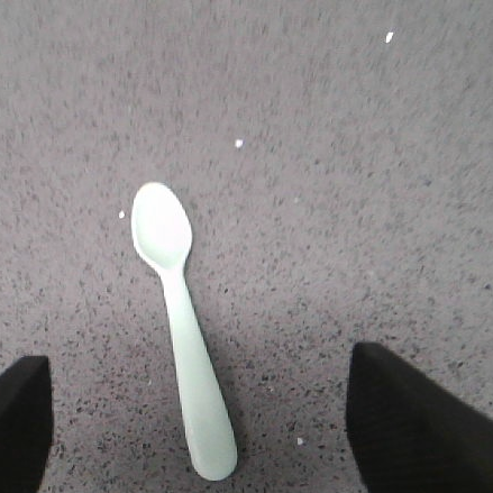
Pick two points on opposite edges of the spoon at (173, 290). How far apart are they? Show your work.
Physical size ≈ 16.4 cm
Opposite edges: (151, 183), (212, 479)
Size in the image = √((212 - 151)² + (479 - 183)²) = 302 px
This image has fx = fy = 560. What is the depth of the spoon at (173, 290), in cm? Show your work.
Distance from the camera = focal length × physical size / size in the image = 560 × 16.4 / 302 = 30.4 cm
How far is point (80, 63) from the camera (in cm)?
39.2
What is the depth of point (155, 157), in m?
0.35
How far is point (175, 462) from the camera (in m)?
0.27
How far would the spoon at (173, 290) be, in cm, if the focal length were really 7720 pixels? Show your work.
Distance from the camera = focal length × physical size / size in the image = 7720 × 16.4 / 302 = 419.2 cm
